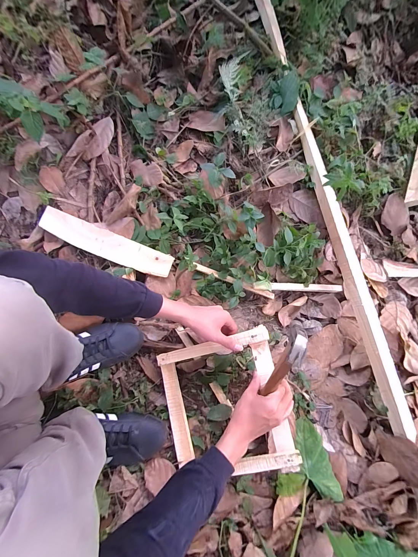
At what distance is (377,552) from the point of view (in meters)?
0.49

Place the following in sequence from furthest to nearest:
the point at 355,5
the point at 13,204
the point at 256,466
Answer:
the point at 355,5 → the point at 13,204 → the point at 256,466

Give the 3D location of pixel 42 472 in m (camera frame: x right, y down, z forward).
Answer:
(-0.147, 0.171, 0.222)

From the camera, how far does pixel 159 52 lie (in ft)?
2.58

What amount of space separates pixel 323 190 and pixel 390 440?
1.958ft

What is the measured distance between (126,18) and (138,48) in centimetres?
6.7

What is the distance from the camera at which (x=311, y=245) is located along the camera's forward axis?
62.6 cm

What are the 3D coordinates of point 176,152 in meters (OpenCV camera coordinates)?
(-0.092, -0.360, 0.717)

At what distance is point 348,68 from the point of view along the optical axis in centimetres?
73.8

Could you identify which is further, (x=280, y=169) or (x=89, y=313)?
(x=280, y=169)

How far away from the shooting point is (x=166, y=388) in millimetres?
577

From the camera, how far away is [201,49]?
0.74m

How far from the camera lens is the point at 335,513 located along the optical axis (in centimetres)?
50.9

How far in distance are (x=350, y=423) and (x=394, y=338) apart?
0.768 feet

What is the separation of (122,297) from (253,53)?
78.4 centimetres

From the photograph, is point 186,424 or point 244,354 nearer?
point 186,424

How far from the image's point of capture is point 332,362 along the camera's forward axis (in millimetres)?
633

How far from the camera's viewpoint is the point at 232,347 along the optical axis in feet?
1.73

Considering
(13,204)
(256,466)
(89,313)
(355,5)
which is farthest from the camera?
(355,5)

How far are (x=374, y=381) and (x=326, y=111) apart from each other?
2.362ft

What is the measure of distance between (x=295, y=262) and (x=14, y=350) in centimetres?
60.3

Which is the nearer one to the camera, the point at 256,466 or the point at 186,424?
the point at 256,466

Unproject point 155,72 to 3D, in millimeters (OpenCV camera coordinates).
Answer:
(-166, -645, 786)
